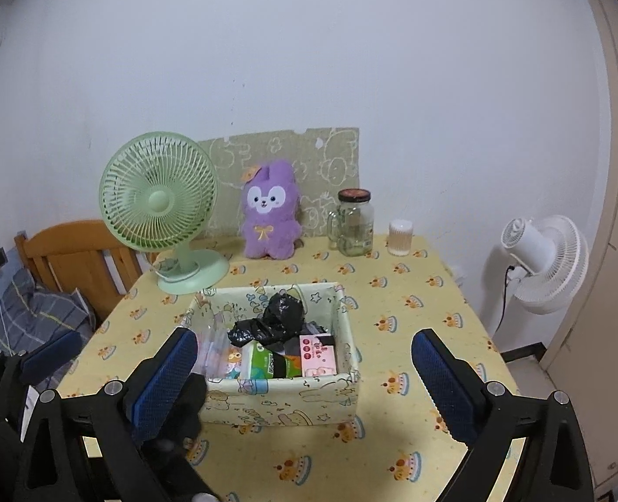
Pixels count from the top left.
Is the point at (204, 205) less than 0.3 m out from the lens?
Answer:
no
What distance separates the point at (288, 376) from the point at (97, 175)?
Answer:
~0.816 m
Has the point at (295, 251) got more than 0.9 m of space between it and the camera?
Answer:
no
Less than 0.4 m between the lens and the point at (97, 175)?
Answer:
no
Check which of the point at (175, 135) and the point at (397, 143) is farther from the camera.
Answer:
the point at (397, 143)
